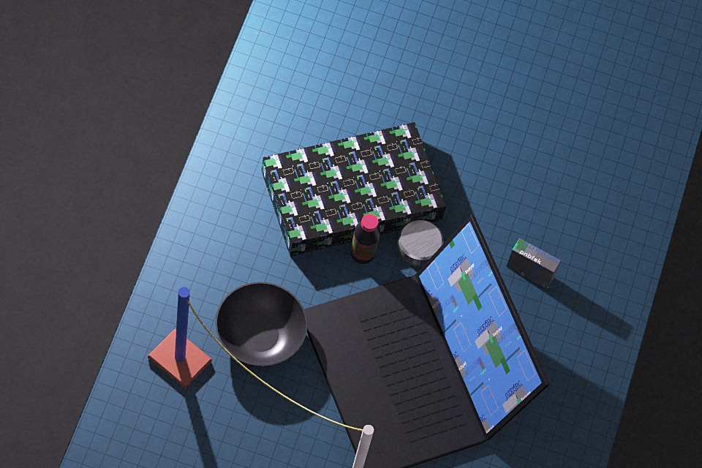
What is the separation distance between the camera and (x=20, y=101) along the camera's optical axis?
4947 millimetres

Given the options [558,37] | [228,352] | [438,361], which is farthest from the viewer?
[558,37]

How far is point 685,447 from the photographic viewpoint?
15.474 feet

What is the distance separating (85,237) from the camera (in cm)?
480.6

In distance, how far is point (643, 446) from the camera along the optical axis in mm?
4707

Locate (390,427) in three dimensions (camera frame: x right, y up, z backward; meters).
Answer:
(0.071, -0.345, -3.784)

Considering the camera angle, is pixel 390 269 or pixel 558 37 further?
pixel 558 37

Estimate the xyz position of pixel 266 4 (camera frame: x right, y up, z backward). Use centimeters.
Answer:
(-16.6, 45.1, -417.4)

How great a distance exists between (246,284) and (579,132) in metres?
0.747

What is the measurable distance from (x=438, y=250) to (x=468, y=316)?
142mm

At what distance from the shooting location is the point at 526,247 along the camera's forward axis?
3905 mm

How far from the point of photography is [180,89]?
16.414ft

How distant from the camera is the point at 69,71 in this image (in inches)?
196.69

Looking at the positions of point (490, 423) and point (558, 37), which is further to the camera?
point (558, 37)

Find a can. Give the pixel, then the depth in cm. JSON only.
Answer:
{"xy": [419, 241], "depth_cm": 393.1}

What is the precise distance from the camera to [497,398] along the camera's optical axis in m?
3.752

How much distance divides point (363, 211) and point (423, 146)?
0.183 metres

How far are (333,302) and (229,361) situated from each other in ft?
0.726
